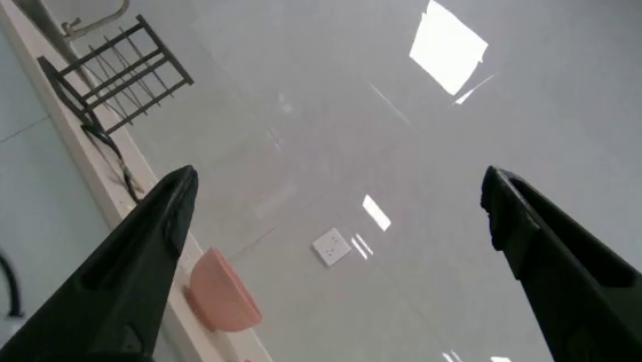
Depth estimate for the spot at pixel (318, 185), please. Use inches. It's 46.9 inches away.
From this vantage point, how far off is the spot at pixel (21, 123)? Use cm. About 59.2 centimeters from the camera.
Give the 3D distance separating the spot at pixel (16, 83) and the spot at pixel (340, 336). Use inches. About 35.7 inches.
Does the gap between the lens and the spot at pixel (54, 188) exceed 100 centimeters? no
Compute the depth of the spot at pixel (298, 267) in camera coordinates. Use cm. Around 108.4 centimeters.
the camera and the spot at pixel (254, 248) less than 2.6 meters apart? yes
